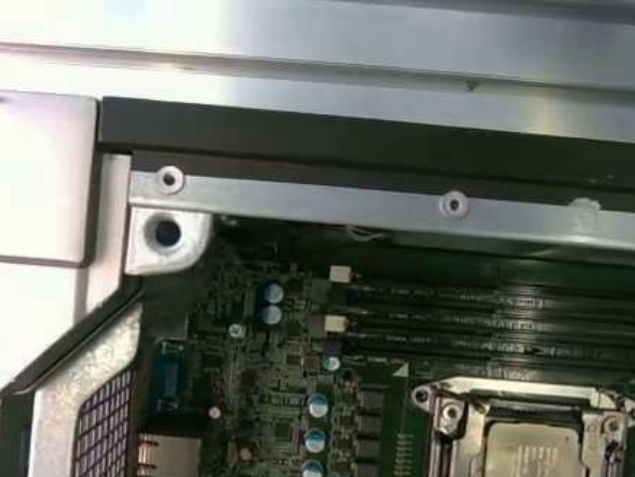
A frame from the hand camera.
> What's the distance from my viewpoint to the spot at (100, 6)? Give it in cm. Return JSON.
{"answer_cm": 28.1}
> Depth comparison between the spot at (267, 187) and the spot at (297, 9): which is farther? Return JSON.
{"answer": "spot at (297, 9)"}
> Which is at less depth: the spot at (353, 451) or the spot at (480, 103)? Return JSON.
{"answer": "spot at (353, 451)"}
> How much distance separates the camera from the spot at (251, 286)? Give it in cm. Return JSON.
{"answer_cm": 25.1}
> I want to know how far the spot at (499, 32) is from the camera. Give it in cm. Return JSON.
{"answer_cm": 29.3}
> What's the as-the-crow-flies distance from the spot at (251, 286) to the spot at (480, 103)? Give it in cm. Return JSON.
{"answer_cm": 14.5}
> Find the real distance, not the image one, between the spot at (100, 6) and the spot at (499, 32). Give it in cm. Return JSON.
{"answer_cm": 19.5}
